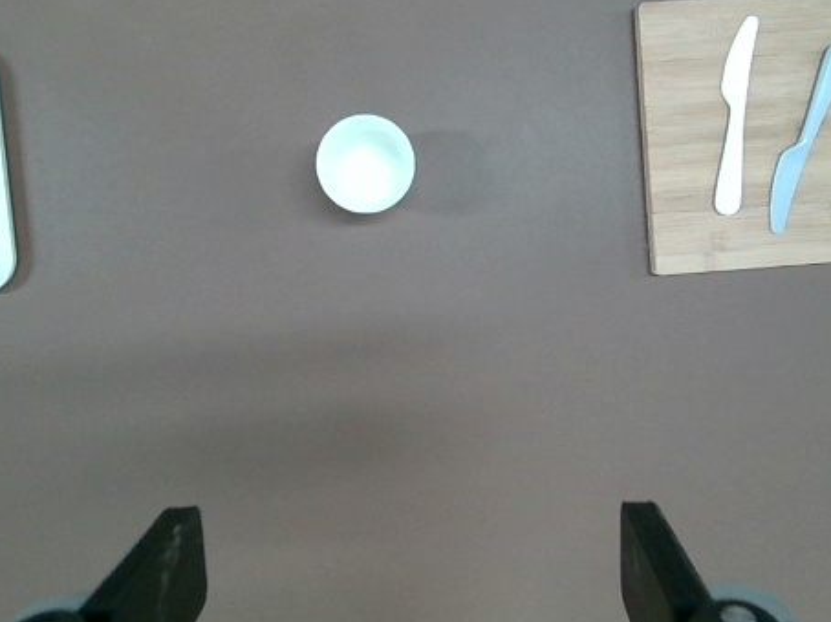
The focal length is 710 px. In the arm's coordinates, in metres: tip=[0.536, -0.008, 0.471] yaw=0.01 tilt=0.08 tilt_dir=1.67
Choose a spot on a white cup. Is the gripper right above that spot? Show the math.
White cup: pixel (366, 163)
Spot straight below the gripper: (445, 306)
Offset right in the picture ~ -0.061 m
Offset up in the picture ~ 0.122 m
Picture right, in the arm's axes = (cos(yaw), sin(yaw)) = (cos(0.01), sin(0.01)) = (1.000, 0.010)
Picture up, in the arm's axes = (-sin(yaw), cos(yaw)) = (-0.010, 1.000)
Move = offset right * picture right + offset up * picture up = -0.061 * (1.000, 0.010) + 0.122 * (-0.010, 1.000) = (-0.062, 0.121) m
Goal = tip + move = (0.536, -0.008) + (-0.062, 0.121) = (0.474, 0.113) m
Distance to move = sqrt((-0.062)**2 + 0.121**2) = 0.136 m
Lined up (within 0.02 m)? 0.136 >= 0.02, so no
